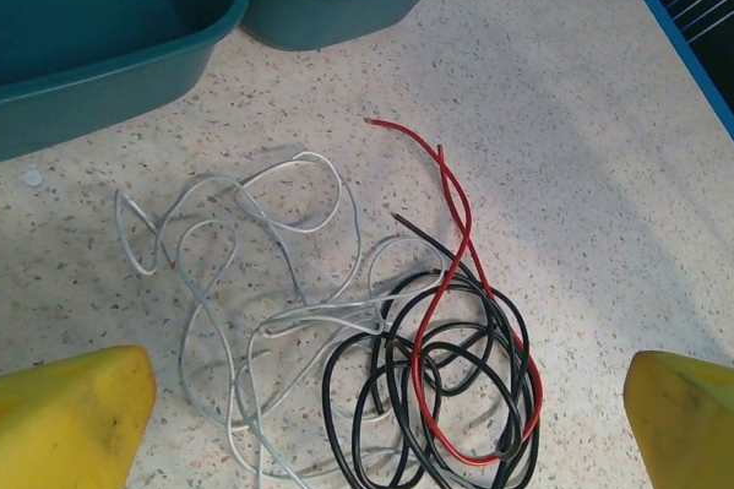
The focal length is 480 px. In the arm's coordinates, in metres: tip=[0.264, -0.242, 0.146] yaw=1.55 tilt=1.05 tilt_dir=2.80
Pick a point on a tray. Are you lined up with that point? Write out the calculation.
Tray: pixel (358, 10)
Going straight down, the gripper lands at: (235, 416)
Offset right in the image ≈ 0.025 m
Offset up in the image ≈ 0.201 m
Image right, in the arm's axes = (cos(yaw), sin(yaw)) = (cos(1.55), sin(1.55)) = (0.021, 1.000)
Image up, in the arm's axes = (-sin(yaw), cos(yaw)) = (-1.000, 0.021)
Move = offset right · image right + offset up · image up = 0.025 · (0.021, 1.000) + 0.201 · (-1.000, 0.021) = (-0.200, 0.029) m
Goal = tip + move = (0.264, -0.242) + (-0.200, 0.029) = (0.064, -0.213) m
Length of the move = √((-0.200)² + 0.029²) = 0.202 m
Lined up (within 0.02 m)? 0.202 ≥ 0.02, so no
